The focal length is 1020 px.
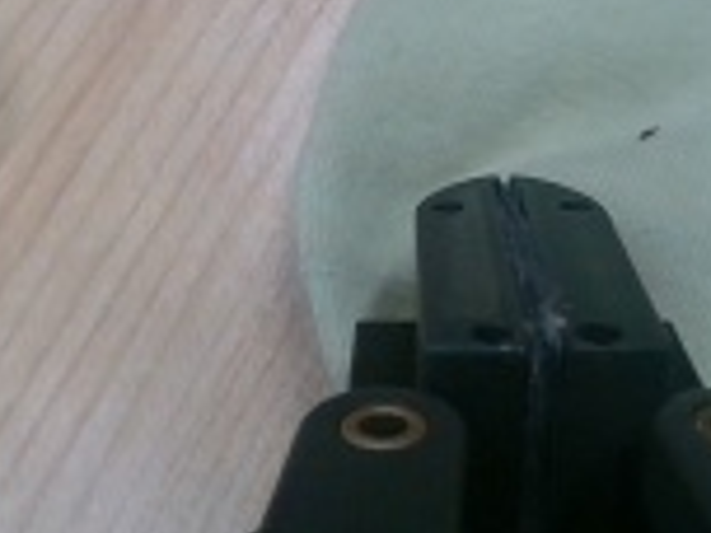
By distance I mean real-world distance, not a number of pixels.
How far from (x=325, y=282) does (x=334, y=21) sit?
4.6 cm

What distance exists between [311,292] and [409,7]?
1.45 inches

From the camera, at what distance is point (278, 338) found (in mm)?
117

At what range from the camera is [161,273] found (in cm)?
12.5

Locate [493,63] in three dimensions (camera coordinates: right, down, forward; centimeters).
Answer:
(1.5, -2.2, 10.8)

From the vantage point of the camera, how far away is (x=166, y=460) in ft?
0.377

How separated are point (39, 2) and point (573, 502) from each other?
110 mm

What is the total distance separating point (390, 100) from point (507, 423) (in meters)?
0.045

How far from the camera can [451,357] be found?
3.00 inches

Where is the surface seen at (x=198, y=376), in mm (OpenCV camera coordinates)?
(-18, 13, 118)

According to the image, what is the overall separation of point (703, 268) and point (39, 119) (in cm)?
9.0

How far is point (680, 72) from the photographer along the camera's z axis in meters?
0.104

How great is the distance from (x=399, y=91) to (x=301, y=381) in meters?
0.034

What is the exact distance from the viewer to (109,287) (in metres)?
0.126

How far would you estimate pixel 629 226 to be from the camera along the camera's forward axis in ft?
0.315

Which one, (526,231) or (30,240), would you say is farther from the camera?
(30,240)

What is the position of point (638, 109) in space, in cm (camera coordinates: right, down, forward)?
(2.9, -1.6, 10.4)

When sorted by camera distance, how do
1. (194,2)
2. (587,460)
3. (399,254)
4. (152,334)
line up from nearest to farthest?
(587,460) → (399,254) → (152,334) → (194,2)

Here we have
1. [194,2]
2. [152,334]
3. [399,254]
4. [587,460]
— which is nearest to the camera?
[587,460]

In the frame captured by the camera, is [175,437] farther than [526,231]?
Yes

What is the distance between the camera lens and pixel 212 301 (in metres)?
0.122

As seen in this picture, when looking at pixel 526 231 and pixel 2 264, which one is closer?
pixel 526 231

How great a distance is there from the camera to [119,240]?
5.05 inches
